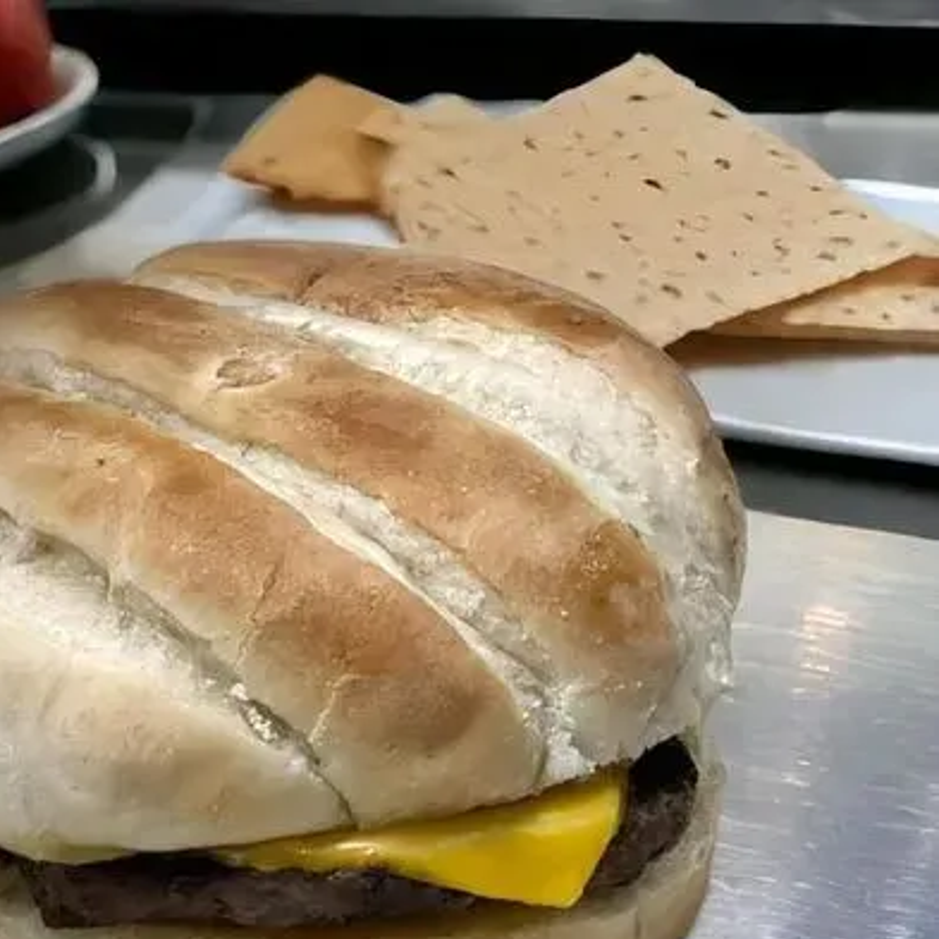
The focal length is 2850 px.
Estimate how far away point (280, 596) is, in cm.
35.0
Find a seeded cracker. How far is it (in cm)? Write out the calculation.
Pixel: (641, 204)
Edge pixels: (388, 166), (928, 242)
Size in pixels = sqrt((928 - 388)**2 + (242 - 166)**2) = 545 px
Physical size ~ 10.5 cm
Distance = focal length * physical size / size in pixels = 2850 * 10.5 / 545 = 54.9 cm
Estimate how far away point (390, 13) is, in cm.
66.2
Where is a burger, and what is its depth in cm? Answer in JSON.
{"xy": [292, 651], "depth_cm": 34.7}
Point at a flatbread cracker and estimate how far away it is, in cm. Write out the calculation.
Pixel: (316, 146)
Edge pixels: (223, 166), (397, 108)
Size in pixels = sqrt((397 - 223)**2 + (166 - 108)**2) = 183 px
Physical size ~ 3.8 cm
Distance = focal length * physical size / size in pixels = 2850 * 3.8 / 183 = 59.2 cm
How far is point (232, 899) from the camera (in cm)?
35.5
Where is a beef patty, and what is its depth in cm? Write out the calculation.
Pixel: (340, 887)
Edge pixels: (44, 911), (684, 825)
Size in pixels = sqrt((684 - 44)**2 + (911 - 825)**2) = 646 px
Physical size ~ 8.1 cm
Distance = focal length * physical size / size in pixels = 2850 * 8.1 / 646 = 35.7 cm
